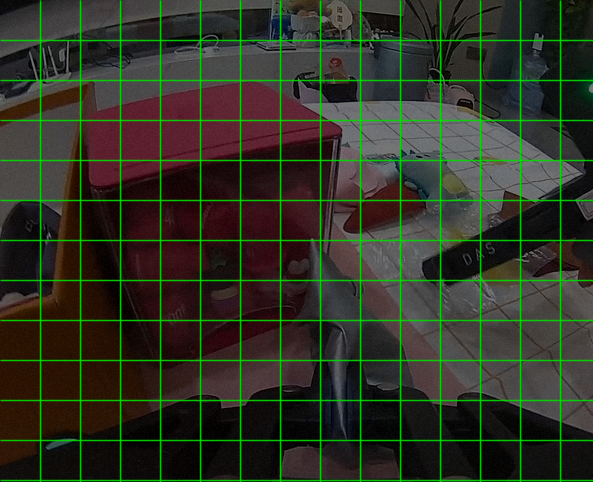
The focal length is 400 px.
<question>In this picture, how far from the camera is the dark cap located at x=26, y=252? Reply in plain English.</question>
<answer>In camera coordinates, the dark cap located at x=26, y=252 has a depth of 8.4 inches.</answer>
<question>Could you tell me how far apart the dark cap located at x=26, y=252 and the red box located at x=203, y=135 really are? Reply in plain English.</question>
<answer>The real-world distance between the dark cap located at x=26, y=252 and the red box located at x=203, y=135 is approximately 5.8 inches.</answer>
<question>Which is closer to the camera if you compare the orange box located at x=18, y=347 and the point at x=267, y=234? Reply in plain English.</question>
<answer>Comparing the orange box located at x=18, y=347 and the point at x=267, y=234, the smaller distance from the camera belongs to the orange box located at x=18, y=347.</answer>
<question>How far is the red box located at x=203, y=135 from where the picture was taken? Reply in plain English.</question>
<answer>The image puts the red box located at x=203, y=135 at a depth of 7.0 inches.</answer>
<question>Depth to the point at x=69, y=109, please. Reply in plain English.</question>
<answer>The camera sees the point at x=69, y=109 at a depth of 11.8 inches.</answer>
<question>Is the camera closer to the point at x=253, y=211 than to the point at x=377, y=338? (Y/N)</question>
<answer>N.</answer>
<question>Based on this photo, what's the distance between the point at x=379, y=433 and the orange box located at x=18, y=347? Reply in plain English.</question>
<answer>The estimated distance from the orange box located at x=18, y=347 to the point at x=379, y=433 is 4.0 inches.</answer>
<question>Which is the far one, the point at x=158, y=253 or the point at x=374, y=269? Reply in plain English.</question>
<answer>Measured from the camera, the farther of the point at x=158, y=253 and the point at x=374, y=269 is the point at x=374, y=269.</answer>
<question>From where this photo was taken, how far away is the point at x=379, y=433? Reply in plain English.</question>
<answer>From where the picture was taken, the point at x=379, y=433 is about 3.5 inches away.</answer>
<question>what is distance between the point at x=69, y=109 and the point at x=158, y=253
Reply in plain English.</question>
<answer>The Euclidean distance from the point at x=69, y=109 to the point at x=158, y=253 measures 8.8 inches.</answer>
